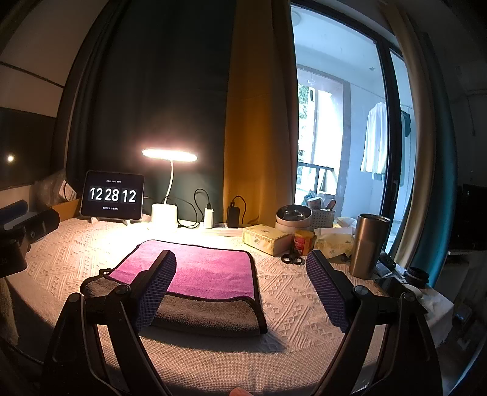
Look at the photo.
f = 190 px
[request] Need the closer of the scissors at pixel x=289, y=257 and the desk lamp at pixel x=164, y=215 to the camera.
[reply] The scissors.
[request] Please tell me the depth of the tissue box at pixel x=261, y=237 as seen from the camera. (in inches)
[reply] Around 20.2 in.
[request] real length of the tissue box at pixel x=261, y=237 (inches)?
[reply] Around 5.9 in.
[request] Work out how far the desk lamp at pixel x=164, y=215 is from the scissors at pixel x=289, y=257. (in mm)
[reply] Around 424 mm.
